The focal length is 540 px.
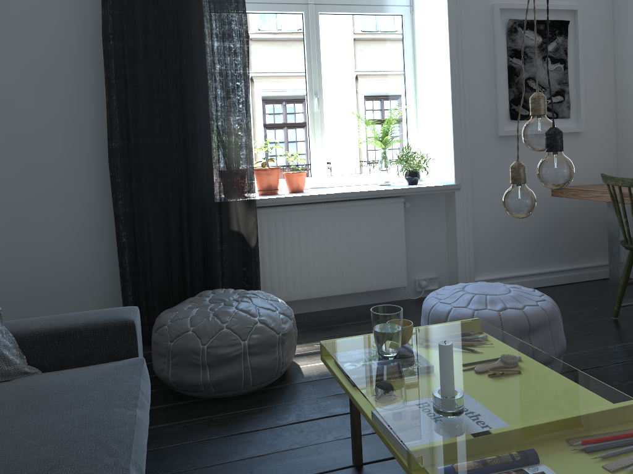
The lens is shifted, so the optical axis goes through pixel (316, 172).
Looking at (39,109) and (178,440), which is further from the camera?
(39,109)

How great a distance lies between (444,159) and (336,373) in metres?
2.32

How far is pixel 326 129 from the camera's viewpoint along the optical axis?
3895 millimetres

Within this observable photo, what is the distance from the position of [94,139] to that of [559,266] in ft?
10.5

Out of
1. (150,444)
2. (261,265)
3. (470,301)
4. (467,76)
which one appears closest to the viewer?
(150,444)

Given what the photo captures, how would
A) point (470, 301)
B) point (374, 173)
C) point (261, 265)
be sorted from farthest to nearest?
point (374, 173) → point (261, 265) → point (470, 301)

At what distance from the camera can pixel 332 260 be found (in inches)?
136

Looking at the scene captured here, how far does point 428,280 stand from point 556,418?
1.40 m

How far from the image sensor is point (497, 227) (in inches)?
147

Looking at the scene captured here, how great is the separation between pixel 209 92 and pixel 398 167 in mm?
1623

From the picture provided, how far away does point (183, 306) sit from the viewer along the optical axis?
253 cm

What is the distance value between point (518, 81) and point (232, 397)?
275cm

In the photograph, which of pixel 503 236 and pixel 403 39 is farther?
pixel 403 39

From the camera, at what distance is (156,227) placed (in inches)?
118

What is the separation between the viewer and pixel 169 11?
2.99 m

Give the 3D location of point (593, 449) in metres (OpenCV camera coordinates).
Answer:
(3.99, 4.01, 7.86)

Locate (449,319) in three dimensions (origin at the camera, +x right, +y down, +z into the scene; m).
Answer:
(0.55, 0.61, 2.25)

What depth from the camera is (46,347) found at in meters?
1.82

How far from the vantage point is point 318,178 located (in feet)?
12.7

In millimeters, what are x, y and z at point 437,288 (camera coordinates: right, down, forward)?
(828, 794, 3712)

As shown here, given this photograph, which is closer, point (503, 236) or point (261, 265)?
point (261, 265)

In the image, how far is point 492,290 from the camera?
2415 millimetres

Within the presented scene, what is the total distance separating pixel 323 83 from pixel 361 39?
0.43 meters
